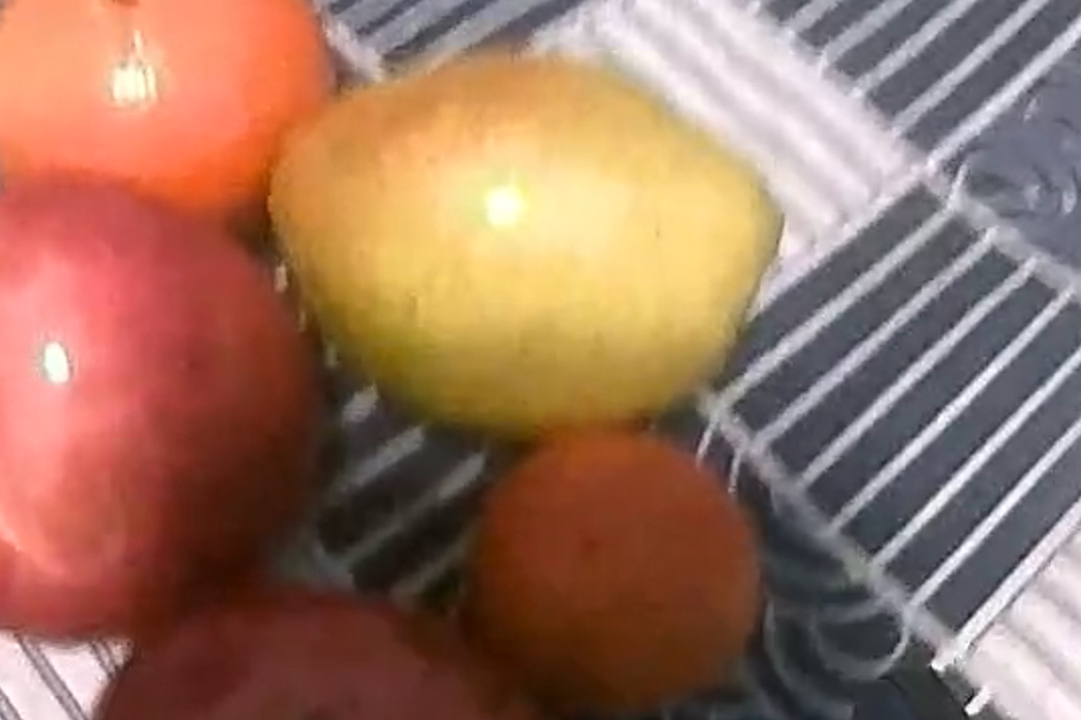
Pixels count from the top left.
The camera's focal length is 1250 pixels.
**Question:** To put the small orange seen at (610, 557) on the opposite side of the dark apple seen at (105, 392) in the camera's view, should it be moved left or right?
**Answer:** Left.

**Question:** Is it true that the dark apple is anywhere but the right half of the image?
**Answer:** Yes.

